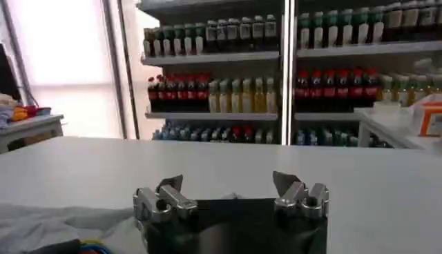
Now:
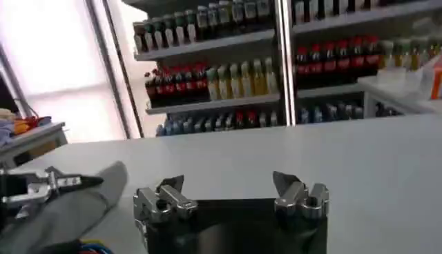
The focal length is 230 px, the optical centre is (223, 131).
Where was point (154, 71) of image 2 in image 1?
[158, 77]
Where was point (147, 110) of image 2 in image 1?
[146, 114]
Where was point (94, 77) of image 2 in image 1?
[99, 76]
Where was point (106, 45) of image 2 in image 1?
[115, 47]
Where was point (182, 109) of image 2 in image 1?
[181, 117]
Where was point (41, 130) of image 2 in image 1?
[38, 119]
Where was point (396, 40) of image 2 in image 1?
[395, 76]
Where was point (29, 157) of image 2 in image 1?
[23, 143]
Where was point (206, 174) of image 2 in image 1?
[190, 183]
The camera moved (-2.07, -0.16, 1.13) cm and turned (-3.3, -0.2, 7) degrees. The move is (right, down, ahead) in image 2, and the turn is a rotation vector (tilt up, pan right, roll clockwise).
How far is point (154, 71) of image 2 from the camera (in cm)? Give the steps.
In image 1: (158, 77)
Lens distortion: small
Without the rotation = (158, 77) rotated by (3.3, 0.2, -7) degrees = (151, 71)
Shift in x = 151 - 154 = -3 px, too small to triangulate
Estimated depth ~ 164.3 cm
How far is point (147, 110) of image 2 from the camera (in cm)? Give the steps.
In image 1: (146, 114)
Lens distortion: small
Without the rotation = (146, 114) rotated by (3.3, 0.2, -7) degrees = (144, 110)
Shift in x = 144 - 147 = -3 px, too small to triangulate
Estimated depth ~ 157.2 cm
